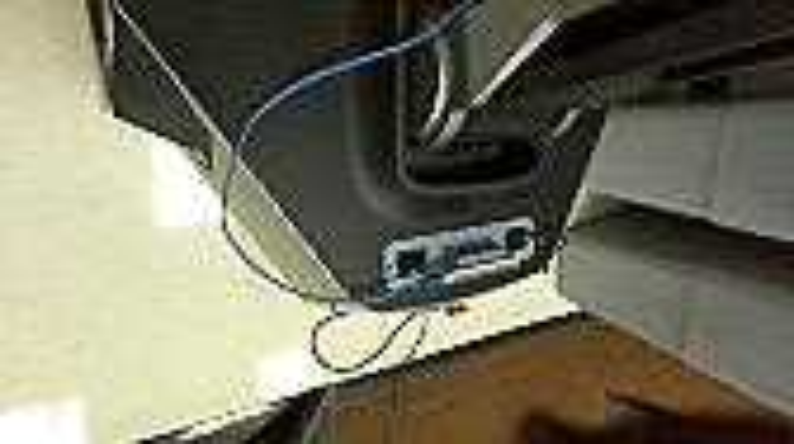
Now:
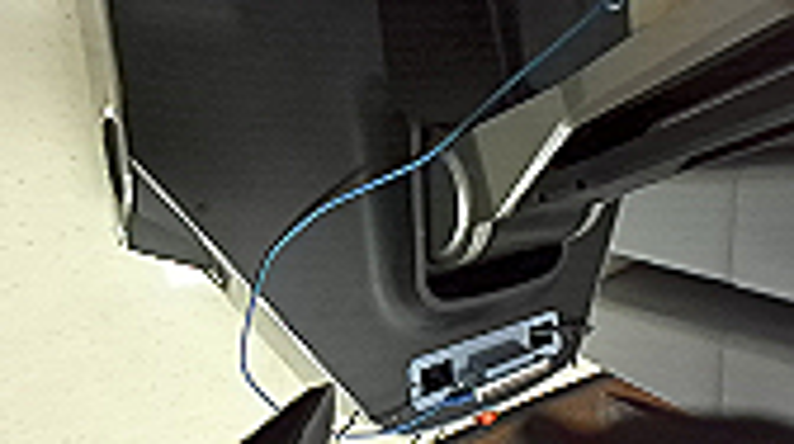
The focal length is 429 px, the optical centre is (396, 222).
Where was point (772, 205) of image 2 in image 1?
[754, 141]
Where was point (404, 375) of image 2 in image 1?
[380, 256]
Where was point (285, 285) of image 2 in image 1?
[266, 153]
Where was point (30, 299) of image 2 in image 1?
[18, 182]
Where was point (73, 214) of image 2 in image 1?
[59, 99]
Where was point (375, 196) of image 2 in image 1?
[360, 73]
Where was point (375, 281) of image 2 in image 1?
[356, 159]
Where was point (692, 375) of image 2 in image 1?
[660, 308]
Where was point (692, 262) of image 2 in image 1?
[672, 200]
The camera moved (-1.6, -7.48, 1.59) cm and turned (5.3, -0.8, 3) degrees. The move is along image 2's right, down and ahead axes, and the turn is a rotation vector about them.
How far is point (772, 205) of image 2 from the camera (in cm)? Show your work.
In image 1: (754, 141)
Lens distortion: small
Without the rotation = (754, 141) rotated by (-5.3, 0.8, -3) degrees = (755, 162)
Disparity in y = 162 - 205 = -43 px
Pixels from centre = 162 - 222 = -60 px
Depth = (focal length * move down - pixels from centre * move ahead) / disparity = (429 * (-7.48) - (-60) * 1.59) / (-43) = (-3208.92 - (-95.4)) / (-43) = -3113.52 / (-43) = 72.4 cm
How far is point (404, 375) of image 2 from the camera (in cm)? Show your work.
In image 1: (380, 256)
Lens distortion: small
Without the rotation = (380, 256) rotated by (-5.3, 0.8, -3) degrees = (389, 297)
Disparity in y = 297 - 375 = -78 px
Pixels from centre = 297 - 222 = 75 px
Depth = (focal length * move down - pixels from centre * move ahead) / disparity = (429 * (-7.48) - 75 * 1.59) / (-78) = (-3208.92 - 119.25) / (-78) = -3328.17 / (-78) = 42.7 cm
